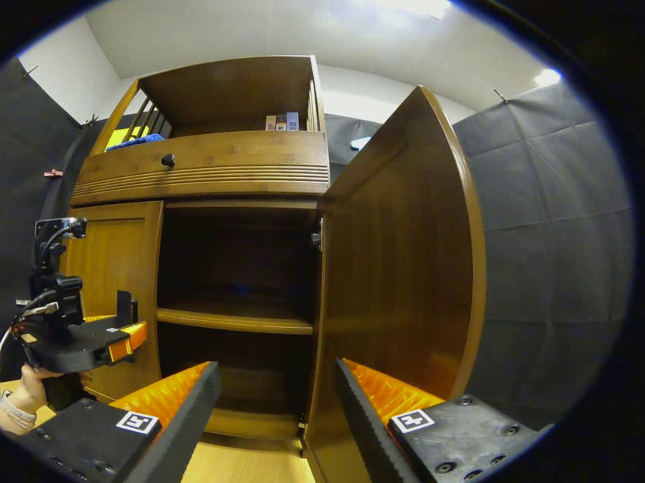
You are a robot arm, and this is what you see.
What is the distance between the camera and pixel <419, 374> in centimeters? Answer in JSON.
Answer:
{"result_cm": 11.4}
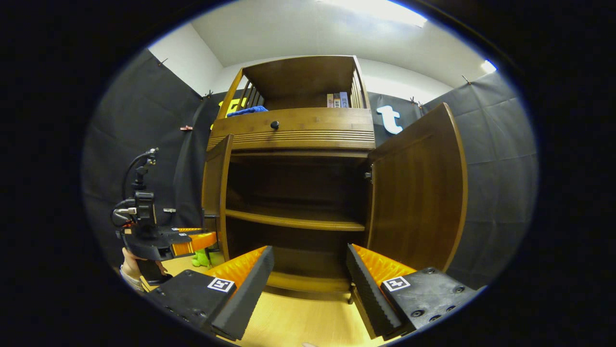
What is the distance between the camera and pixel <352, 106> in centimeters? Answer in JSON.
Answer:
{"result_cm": 73.2}
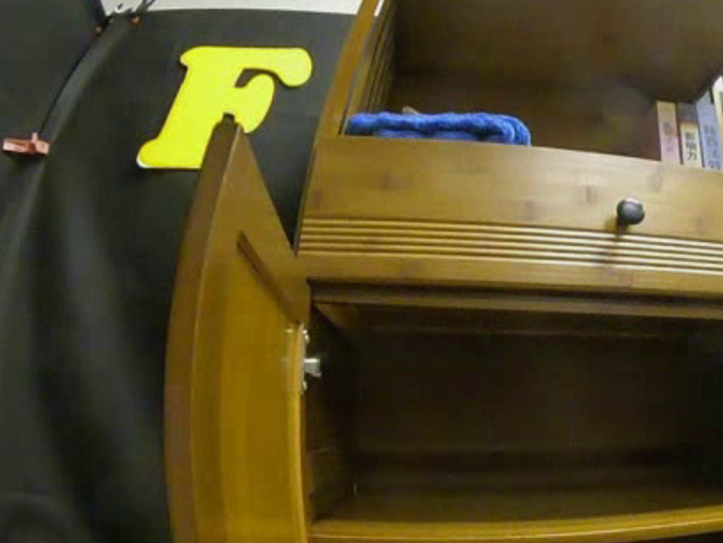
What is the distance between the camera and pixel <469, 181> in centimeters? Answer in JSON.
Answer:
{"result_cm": 49.0}
